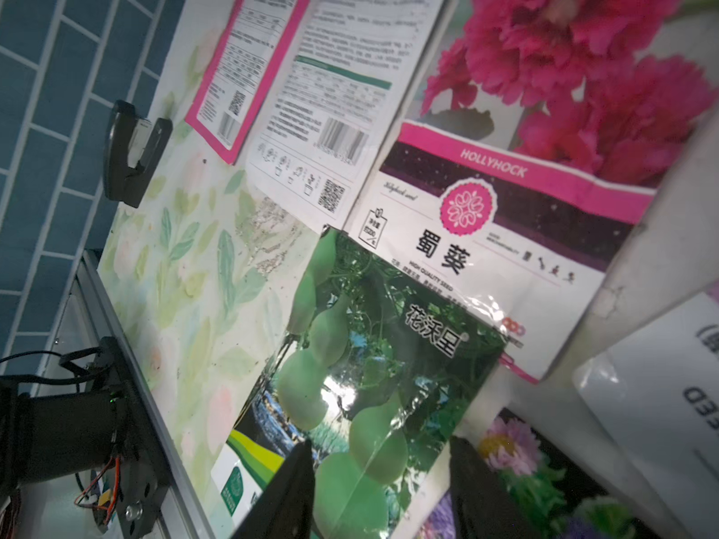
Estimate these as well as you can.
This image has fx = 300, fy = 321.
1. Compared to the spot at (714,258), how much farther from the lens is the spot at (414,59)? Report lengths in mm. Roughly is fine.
The gap is 76 millimetres.
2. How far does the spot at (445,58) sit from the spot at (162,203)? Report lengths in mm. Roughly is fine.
It comes to 313 millimetres.
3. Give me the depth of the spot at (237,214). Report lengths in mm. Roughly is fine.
The spot at (237,214) sits about 242 millimetres away.
